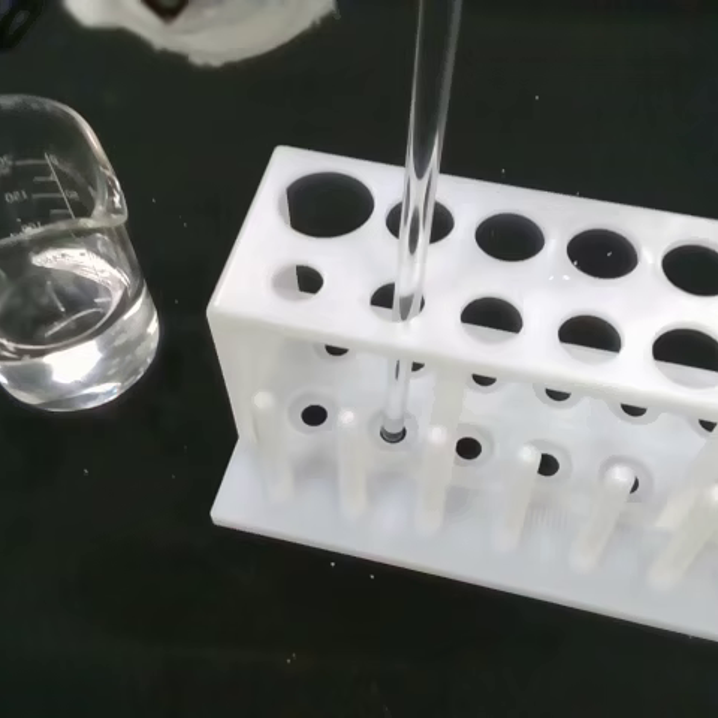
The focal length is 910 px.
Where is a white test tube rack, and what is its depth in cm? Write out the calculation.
Pixel: (587, 332)
Opposite edges: (514, 591), (586, 200)
Size in pixels = √((586 - 514)² + (591 - 200)²) = 398 px
Physical size ≈ 13.0 cm
Depth = focal length · physical size / size in pixels = 910 · 13.0 / 398 = 29.7 cm
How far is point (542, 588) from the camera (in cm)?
30.4
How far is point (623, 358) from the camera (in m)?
0.256
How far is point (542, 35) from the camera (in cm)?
46.7
